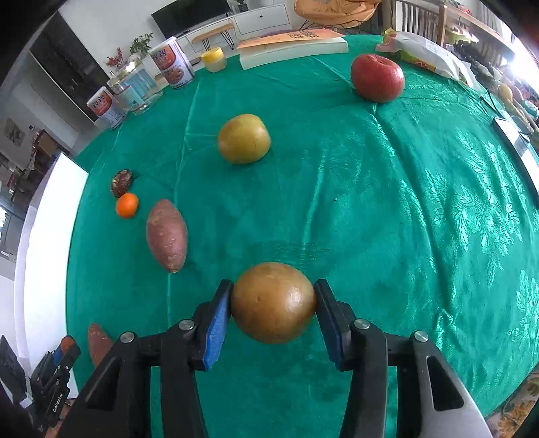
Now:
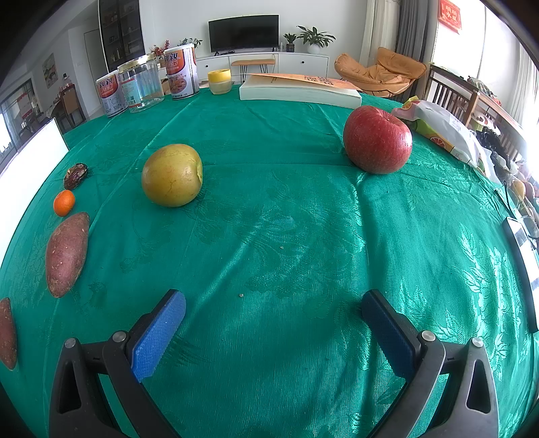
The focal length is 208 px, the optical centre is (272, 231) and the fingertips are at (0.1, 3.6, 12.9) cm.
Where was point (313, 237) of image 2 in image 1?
[361, 153]
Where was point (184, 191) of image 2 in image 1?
[263, 145]
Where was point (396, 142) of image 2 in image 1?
[393, 78]
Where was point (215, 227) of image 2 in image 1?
[293, 165]
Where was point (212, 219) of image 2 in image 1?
[287, 161]
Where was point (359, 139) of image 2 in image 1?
[366, 82]
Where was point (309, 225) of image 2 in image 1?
[356, 147]
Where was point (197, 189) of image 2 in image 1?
[269, 143]
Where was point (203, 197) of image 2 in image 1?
[271, 149]
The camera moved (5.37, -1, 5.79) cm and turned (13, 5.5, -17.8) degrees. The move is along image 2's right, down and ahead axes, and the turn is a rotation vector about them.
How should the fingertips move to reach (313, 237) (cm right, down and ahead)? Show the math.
Match in image 1: (361, 153)
Lens distortion: too large to triangulate
Depth ≈ 13.8 cm
Right of the camera = (x - centre x) · depth / focal length = (313 - 272) · 13.8 / 208 = 2.7 cm
Down from the camera = (y - centre y) · depth / focal length = (237 - 231) · 13.8 / 208 = 0.4 cm
Offset = (right, down, depth) - fingertips = (2.7, 0.4, 13.8) - (0.1, 3.6, 12.9) = (2.6, -3.2, 0.9) cm
If I closed now, would that point be between the fingertips? no
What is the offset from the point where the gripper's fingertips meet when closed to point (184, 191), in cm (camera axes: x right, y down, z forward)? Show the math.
Match in image 1: (263, 145)
Lens distortion: too large to triangulate
Depth ≈ 13.7 cm
Right of the camera ≈ -6.3 cm
Down from the camera ≈ -2.9 cm
Offset = (right, down, depth) - fingertips = (-6.3, -2.9, 13.7) - (0.1, 3.6, 12.9) = (-6.4, -6.5, 0.8) cm
If I closed now, would that point be between the fingertips? no
